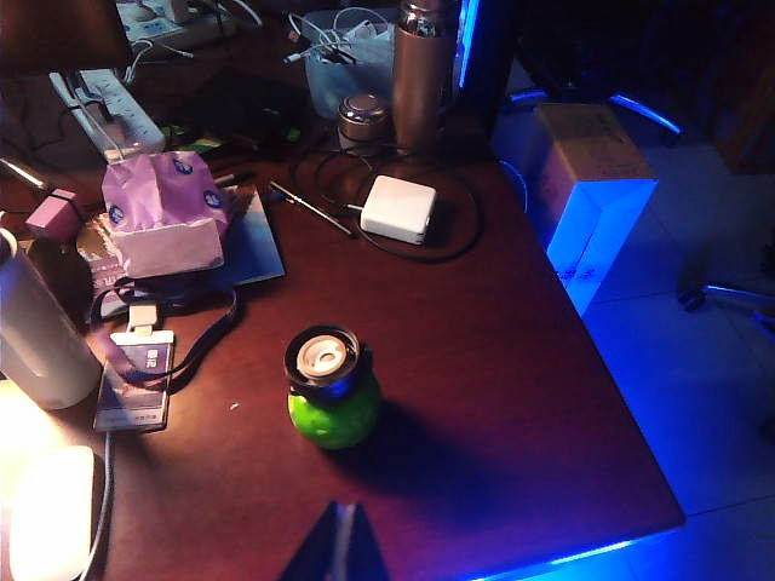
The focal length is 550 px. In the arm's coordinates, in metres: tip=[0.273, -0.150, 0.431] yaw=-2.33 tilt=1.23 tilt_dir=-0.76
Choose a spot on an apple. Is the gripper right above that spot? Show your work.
Apple: at (337, 413)
Where the gripper would land: below the image
Offset right in the image ≈ -0.042 m
Offset up in the image ≈ 0.191 m
Image right, in the arm's axes = (cos(yaw), sin(yaw)) = (cos(-2.33), sin(-2.33)) = (-0.688, -0.725)
Image up, in the arm's axes = (-sin(yaw), cos(yaw)) = (0.725, -0.688)
Move = offset right * image right + offset up * image up = -0.042 * (-0.688, -0.725) + 0.191 * (0.725, -0.688) = (0.167, -0.101) m
Goal = tip + move = (0.273, -0.150) + (0.167, -0.101) = (0.440, -0.251) m
Distance to move = sqrt(0.167^2 + (-0.101)^2) = 0.195 m
Lined up (within 0.02 m)? 0.195 >= 0.02, so no
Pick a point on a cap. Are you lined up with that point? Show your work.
Cap: at (322, 358)
Where the gripper would land: below the image
Offset right in the image ≈ -0.052 m
Offset up in the image ≈ 0.214 m
Image right, in the arm's axes = (cos(yaw), sin(yaw)) = (cos(-2.33), sin(-2.33)) = (-0.688, -0.725)
Image up, in the arm's axes = (-sin(yaw), cos(yaw)) = (0.725, -0.688)
Move = offset right * image right + offset up * image up = -0.052 * (-0.688, -0.725) + 0.214 * (0.725, -0.688) = (0.191, -0.110) m
Goal = tip + move = (0.273, -0.150) + (0.191, -0.110) = (0.464, -0.260) m
Distance to move = sqrt(0.191^2 + (-0.110)^2) = 0.220 m
Lined up (within 0.02 m)? 0.220 >= 0.02, so no
